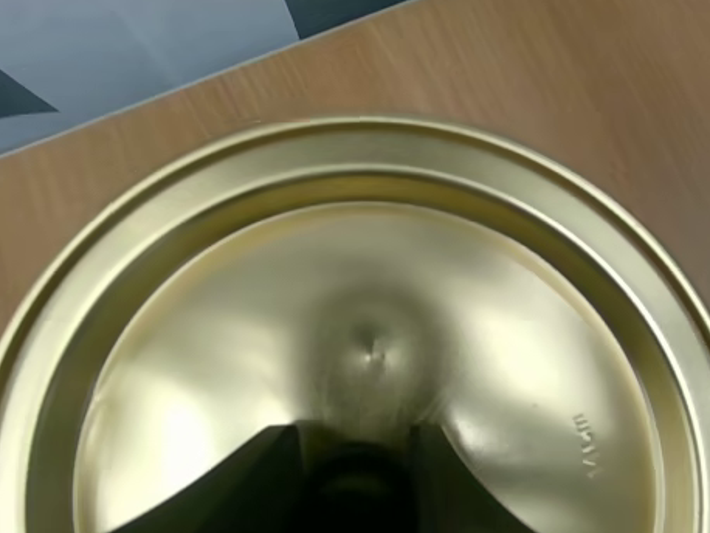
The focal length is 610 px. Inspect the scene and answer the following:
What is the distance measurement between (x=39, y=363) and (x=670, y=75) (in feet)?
1.004

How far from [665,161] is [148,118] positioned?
26.4 centimetres

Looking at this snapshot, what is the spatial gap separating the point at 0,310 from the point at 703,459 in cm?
31.2

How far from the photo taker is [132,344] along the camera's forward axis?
6.28 inches

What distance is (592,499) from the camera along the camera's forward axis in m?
0.143

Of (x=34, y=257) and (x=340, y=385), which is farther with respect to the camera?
(x=34, y=257)

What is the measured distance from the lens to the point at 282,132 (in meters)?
0.157

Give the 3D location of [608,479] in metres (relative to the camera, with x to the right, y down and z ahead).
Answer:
(0.063, 0.053, 0.143)

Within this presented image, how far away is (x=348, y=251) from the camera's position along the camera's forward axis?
6.16 inches

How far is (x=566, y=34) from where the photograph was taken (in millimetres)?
307

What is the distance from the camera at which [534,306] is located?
0.149 meters

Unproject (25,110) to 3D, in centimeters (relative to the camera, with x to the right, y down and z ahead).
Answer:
(-16.3, -7.8, 32.1)

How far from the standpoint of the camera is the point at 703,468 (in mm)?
134

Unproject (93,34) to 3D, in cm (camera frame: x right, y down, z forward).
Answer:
(-11.7, -10.5, 28.9)

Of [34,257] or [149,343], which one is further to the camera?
[34,257]

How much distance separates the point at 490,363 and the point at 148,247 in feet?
0.292

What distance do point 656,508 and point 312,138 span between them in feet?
0.414

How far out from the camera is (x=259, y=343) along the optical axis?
0.512 feet

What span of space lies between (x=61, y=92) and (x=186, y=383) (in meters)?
0.219

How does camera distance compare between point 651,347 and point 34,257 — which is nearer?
point 651,347

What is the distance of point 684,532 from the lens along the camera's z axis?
0.442ft
